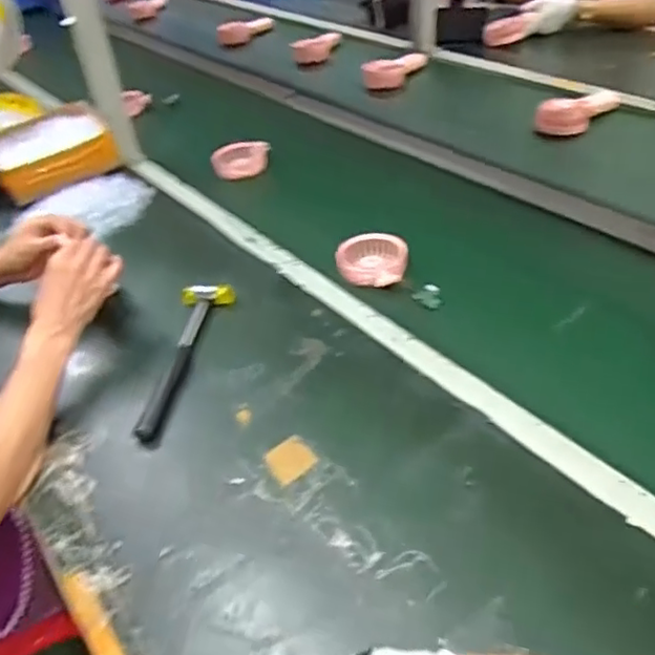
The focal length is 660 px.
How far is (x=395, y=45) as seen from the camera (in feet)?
5.083

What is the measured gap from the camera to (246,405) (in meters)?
0.706

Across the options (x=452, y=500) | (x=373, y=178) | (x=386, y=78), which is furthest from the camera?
(x=386, y=78)

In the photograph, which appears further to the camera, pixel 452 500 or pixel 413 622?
pixel 452 500

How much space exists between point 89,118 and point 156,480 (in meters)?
0.774

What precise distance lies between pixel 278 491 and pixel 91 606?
18.5cm

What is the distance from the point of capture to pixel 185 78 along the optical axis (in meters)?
1.409

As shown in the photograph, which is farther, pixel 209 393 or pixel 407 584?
pixel 209 393

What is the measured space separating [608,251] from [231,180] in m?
0.610

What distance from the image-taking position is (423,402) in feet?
2.169

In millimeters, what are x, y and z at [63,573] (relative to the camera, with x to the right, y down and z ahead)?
(-235, 219, 585)

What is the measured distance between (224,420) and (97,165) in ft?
2.141

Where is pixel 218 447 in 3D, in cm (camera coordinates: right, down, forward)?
(-11.1, 12.2, 67.0)

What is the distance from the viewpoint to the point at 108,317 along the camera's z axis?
841mm

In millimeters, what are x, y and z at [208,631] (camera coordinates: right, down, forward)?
(-97, 247, 535)

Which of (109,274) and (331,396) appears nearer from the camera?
(331,396)

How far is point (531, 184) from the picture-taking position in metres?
1.019

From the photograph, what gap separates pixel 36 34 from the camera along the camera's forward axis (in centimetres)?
167.3

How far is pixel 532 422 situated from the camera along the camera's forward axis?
639mm

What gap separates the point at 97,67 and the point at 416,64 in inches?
25.89

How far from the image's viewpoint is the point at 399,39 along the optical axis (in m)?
1.593

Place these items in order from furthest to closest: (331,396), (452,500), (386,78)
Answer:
(386,78), (331,396), (452,500)

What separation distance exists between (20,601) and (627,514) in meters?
0.680
